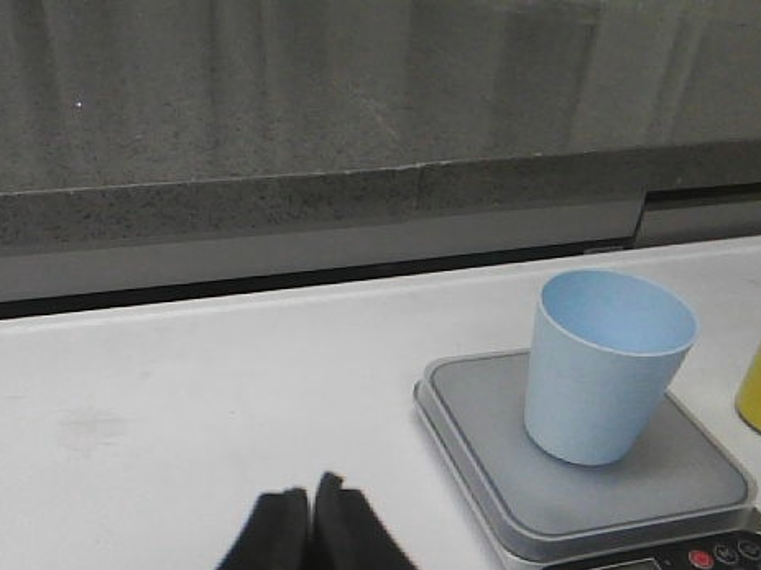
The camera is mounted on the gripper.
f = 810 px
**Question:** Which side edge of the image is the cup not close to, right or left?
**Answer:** Left.

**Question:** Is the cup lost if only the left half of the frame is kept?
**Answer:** Yes.

